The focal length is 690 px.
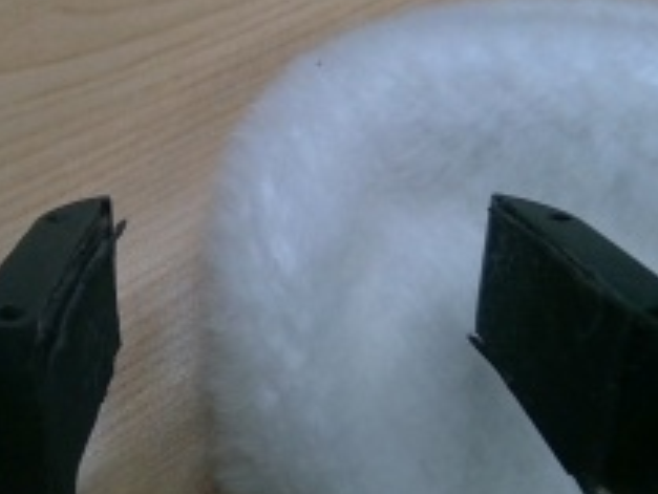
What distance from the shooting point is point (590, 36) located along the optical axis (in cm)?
15.7

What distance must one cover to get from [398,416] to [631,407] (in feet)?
0.15

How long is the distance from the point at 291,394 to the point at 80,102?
7.6 cm

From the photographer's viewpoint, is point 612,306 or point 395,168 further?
point 395,168

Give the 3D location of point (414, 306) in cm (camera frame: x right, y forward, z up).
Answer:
(1.4, 12.4, -1.0)

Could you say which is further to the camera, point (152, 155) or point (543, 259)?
point (152, 155)

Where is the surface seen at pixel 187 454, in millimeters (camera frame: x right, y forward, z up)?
(-26, 124, -38)

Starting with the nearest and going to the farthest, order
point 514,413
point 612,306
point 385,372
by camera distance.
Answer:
point 612,306 → point 514,413 → point 385,372

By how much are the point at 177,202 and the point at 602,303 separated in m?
0.09

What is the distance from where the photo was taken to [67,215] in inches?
3.55

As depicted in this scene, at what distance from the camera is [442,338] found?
11.6 cm

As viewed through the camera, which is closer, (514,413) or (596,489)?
(596,489)

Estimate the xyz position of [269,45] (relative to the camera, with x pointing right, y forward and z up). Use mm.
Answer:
(-14, 152, 45)

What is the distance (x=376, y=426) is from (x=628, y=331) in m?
0.06

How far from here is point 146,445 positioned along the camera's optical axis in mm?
123

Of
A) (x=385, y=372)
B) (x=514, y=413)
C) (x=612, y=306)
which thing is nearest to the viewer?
(x=612, y=306)

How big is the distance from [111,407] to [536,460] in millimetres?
72

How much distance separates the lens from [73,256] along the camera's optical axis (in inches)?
3.14

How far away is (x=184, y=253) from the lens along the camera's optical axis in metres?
0.14

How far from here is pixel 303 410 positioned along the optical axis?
0.12 m

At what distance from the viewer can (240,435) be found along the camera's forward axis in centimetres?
12.6

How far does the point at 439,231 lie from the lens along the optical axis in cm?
12.9

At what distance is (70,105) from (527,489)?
11.1 cm
